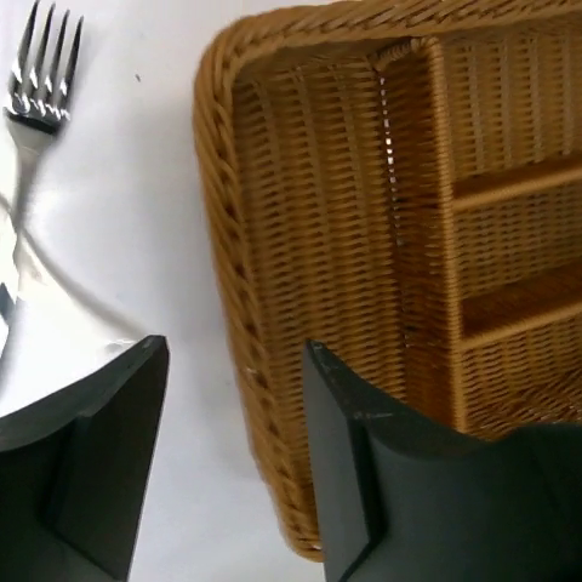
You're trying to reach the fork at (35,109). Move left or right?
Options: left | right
left

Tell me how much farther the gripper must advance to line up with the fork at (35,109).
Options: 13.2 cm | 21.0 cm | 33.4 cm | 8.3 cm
13.2 cm

